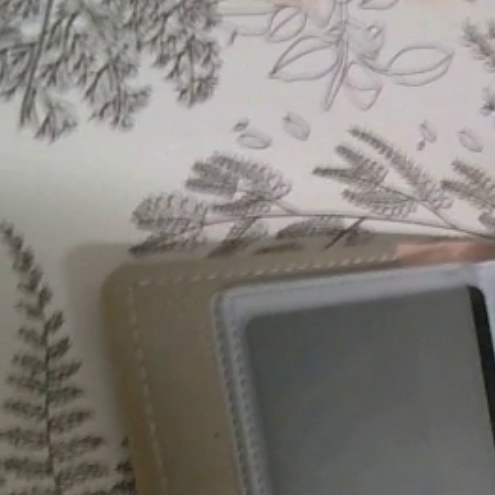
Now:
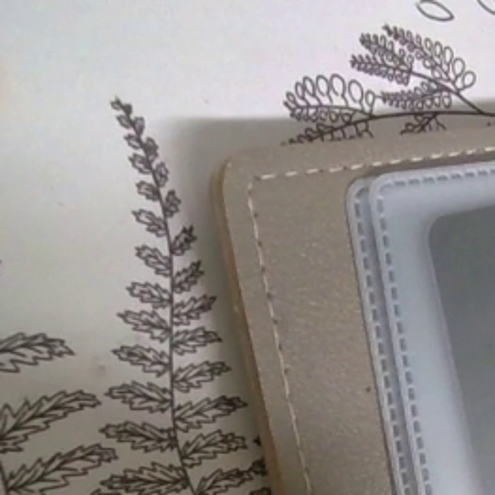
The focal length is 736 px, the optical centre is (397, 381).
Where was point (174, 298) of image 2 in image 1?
[48, 365]
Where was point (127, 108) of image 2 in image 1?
[8, 231]
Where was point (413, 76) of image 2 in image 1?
[236, 191]
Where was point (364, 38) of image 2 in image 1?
[195, 167]
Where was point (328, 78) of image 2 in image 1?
[167, 198]
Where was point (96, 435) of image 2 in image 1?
out of view
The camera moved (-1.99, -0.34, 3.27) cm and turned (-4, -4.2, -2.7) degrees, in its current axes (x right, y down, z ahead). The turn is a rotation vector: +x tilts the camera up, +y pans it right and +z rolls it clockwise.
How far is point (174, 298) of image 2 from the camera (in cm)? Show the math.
Same point in image 1: (48, 365)
Lens distortion: small
With the camera's turn undone = (48, 365) rotated by (4, 4.2, 2.7) degrees = (113, 300)
Shift in x = 113 − 174 = -61 px
Pixels from centre = 113 − 397 = -284 px
Depth = (focal length × move right − pixels from centre × move ahead) / shift = (736 × (-1.99) − (-284) × 3.27) / (-61) = (-1464.64 − (-928.68)) / (-61) = -535.96 / (-61) = 8.8 cm
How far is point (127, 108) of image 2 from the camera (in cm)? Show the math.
Same point in image 1: (8, 231)
Lens distortion: small
With the camera's turn undone = (8, 231) rotated by (4, 4.2, 2.7) degrees = (77, 166)
Shift in y = 166 − 108 = 58 px
Pixels from centre = 166 − 381 = -215 px
Depth = (focal length × move down − pixels from centre × move ahead) / shift = (736 × (-0.34) − (-215) × 3.27) / 58 = (-250.24 − (-703.05)) / 58 = 452.81 / 58 = 7.8 cm
